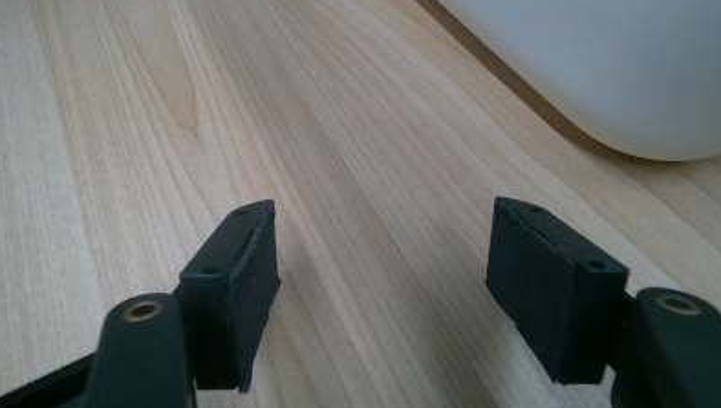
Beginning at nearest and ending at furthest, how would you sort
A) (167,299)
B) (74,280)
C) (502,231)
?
(167,299), (502,231), (74,280)

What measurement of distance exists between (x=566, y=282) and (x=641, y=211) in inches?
2.89

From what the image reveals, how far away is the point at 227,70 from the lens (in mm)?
147

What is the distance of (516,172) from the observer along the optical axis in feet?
0.41

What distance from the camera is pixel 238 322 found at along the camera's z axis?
0.06 metres

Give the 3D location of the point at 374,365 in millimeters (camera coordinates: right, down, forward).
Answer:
(3, 39, 96)

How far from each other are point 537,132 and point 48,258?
0.15 m

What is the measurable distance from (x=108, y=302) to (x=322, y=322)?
57 mm

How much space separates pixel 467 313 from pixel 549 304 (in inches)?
1.36

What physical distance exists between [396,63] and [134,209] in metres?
0.10

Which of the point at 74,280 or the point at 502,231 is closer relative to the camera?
the point at 502,231

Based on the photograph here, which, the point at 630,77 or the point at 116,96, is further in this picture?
the point at 116,96

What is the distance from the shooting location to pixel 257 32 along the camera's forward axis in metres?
0.16

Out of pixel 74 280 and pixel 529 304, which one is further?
pixel 74 280

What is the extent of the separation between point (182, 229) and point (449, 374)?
82 millimetres

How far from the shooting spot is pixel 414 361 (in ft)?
0.32

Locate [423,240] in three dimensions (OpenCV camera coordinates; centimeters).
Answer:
(1.8, 1.0, 11.3)

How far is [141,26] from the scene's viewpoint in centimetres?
16.1

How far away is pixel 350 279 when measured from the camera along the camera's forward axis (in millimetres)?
107

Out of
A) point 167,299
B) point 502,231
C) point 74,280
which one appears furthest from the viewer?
point 74,280

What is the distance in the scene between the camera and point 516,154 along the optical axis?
12.9cm

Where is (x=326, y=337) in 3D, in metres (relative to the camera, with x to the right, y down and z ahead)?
(-0.008, 0.033, 0.099)

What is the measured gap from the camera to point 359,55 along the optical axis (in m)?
0.15
